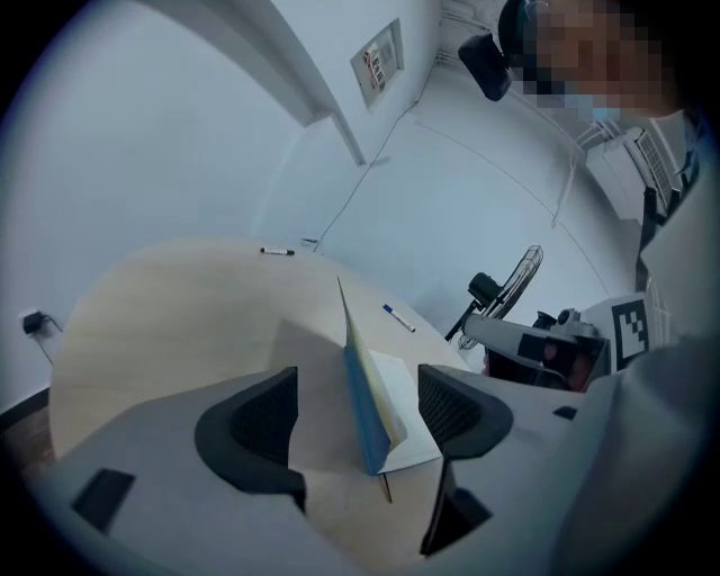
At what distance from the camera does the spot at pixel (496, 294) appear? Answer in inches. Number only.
34.7
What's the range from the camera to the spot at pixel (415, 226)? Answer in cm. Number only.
145.5
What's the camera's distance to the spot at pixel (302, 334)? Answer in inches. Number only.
11.7
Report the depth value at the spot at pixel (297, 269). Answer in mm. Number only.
544
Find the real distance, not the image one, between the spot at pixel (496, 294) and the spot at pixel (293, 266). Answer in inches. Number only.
43.7
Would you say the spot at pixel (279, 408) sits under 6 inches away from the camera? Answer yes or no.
yes
